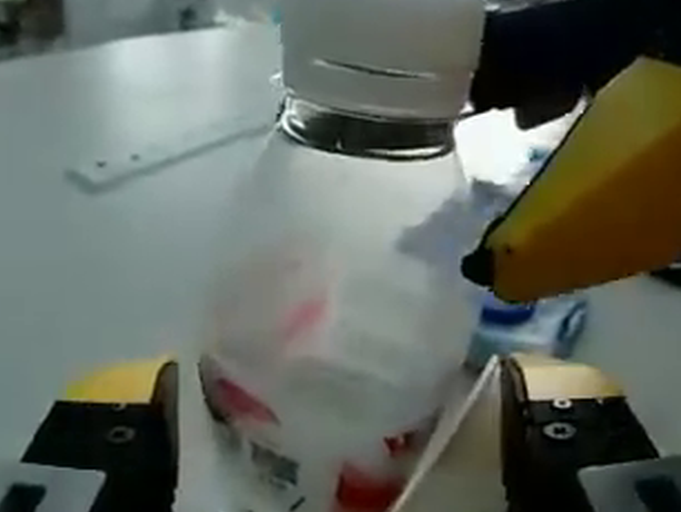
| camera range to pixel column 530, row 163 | 500 millimetres |
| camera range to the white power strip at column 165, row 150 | 419 millimetres |
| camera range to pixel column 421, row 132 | 69 millimetres |
